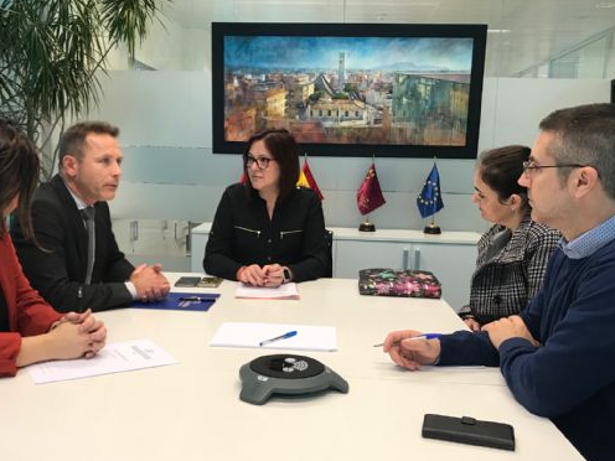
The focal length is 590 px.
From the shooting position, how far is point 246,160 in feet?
9.68

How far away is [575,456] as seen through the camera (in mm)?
1119

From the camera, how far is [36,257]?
2024mm

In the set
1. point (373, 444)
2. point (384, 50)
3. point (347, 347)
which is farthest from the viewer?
point (384, 50)

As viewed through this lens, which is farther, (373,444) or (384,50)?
(384,50)

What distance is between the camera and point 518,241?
2208 millimetres

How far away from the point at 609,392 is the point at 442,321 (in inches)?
28.8

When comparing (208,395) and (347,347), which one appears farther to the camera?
(347,347)

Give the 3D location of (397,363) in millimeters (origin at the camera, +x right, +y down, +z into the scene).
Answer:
(239, 355, 1577)

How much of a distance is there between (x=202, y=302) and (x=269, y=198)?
0.92 meters

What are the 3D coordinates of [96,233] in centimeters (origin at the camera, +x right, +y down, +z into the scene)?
(-87, 1, 241)

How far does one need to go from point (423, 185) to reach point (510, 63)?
1187 millimetres

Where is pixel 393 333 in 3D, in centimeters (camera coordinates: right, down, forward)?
(23, 28, 159)

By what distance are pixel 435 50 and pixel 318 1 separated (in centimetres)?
105

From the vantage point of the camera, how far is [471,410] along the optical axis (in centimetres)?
131

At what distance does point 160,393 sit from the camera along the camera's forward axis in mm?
1326

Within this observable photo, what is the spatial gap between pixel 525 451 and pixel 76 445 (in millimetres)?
847

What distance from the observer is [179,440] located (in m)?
1.11

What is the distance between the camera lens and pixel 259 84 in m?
4.86

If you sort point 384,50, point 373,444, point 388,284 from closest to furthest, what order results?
point 373,444
point 388,284
point 384,50

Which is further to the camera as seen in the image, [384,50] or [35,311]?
[384,50]

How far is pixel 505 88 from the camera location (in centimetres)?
486

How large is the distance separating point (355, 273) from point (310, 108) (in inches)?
55.8
